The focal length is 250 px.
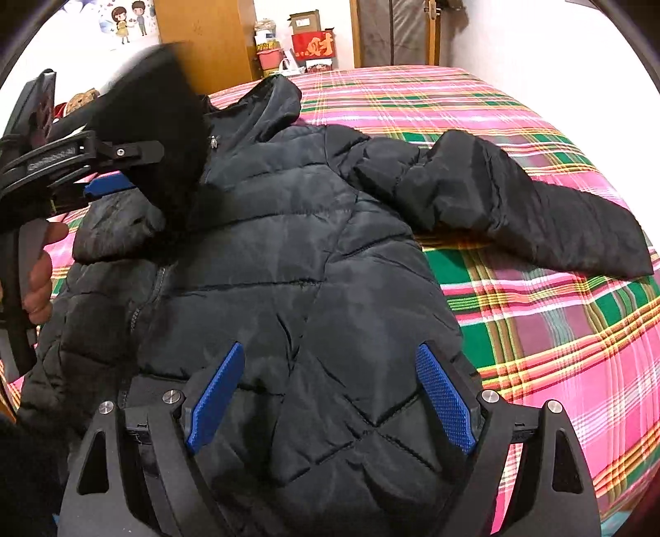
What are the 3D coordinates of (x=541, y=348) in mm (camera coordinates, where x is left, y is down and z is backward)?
(-177, 60, -148)

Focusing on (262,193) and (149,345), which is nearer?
(149,345)

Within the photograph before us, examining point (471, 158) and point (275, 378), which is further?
point (471, 158)

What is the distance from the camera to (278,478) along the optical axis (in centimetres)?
10.6

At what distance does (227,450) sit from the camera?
11.5cm

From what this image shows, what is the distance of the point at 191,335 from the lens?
6.32 inches

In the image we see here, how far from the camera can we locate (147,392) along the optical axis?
0.136 m

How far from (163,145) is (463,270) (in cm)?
28.1

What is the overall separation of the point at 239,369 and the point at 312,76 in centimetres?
113.9

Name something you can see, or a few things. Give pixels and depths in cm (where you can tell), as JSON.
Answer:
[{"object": "jacket", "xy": [288, 269], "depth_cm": 18.5}, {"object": "cover", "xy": [556, 330]}]

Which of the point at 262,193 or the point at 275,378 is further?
the point at 262,193

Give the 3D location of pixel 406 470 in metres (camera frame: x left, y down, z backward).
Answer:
(-0.039, 0.097, -0.095)

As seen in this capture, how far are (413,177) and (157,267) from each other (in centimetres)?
26.5

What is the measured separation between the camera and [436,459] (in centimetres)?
9.5

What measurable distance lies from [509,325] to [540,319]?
1.50 inches

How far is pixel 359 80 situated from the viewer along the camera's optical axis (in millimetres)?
674

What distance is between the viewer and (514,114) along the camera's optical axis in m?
0.377

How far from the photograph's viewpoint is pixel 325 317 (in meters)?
0.157
